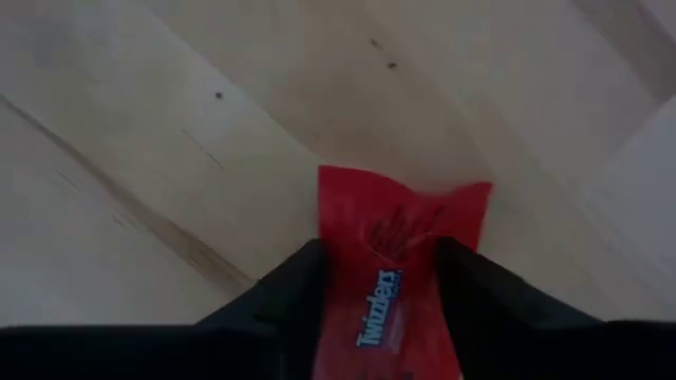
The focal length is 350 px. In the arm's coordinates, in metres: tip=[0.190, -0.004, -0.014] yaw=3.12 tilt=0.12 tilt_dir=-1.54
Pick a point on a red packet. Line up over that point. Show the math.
Red packet: at (349, 265)
Going straight down, the gripper lands at: (374, 250)
Error right in the image: about -0.008 m
Error up in the image: about 0.000 m
Image right, in the arm's axes = (cos(yaw), sin(yaw)) = (cos(3.12), sin(3.12)) = (-1.000, 0.022)
Image up, in the arm's axes = (-sin(yaw), cos(yaw)) = (-0.022, -1.000)
Move = error right * image right + error up * image up = -0.008 * (-1.000, 0.022) + 0.000 * (-0.022, -1.000) = (0.008, 0.000) m
Goal = tip + move = (0.190, -0.004) + (0.008, 0.000) = (0.198, -0.004) m
Distance to move = sqrt(0.008^2 + 0.000^2) = 0.008 m
Lined up before the move (within 0.02 m)? 0.008 < 0.02, so yes
